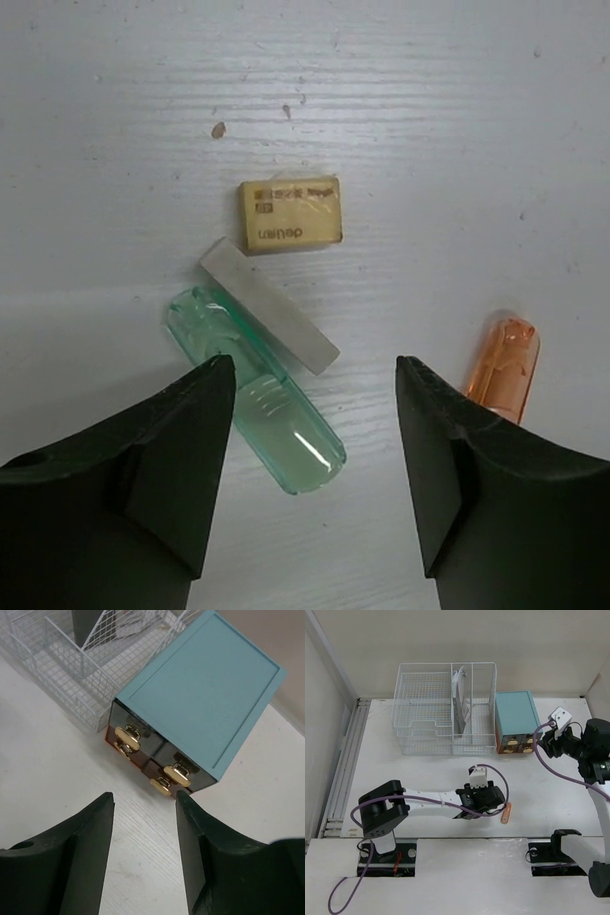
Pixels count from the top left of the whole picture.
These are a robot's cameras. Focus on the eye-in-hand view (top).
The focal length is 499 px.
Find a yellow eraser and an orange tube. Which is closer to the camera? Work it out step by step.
Yellow eraser: pixel (289, 214), depth ≈ 16.4 cm
Orange tube: pixel (503, 369), depth ≈ 20.0 cm
Depths: 16.4 < 20.0
Closer: yellow eraser
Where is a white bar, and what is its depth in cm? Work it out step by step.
Pixel: (272, 308)
Edge pixels: (209, 248), (330, 364)
Size in pixels = √((330 − 209)² + (364 − 248)²) = 168 px
True size ≈ 5.5 cm
Distance from the camera = focal length × true size ÷ size in pixels = 499 × 5.5 ÷ 168 = 16.3 cm
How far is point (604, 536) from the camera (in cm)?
4.2
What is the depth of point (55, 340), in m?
0.160
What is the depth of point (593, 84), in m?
0.204
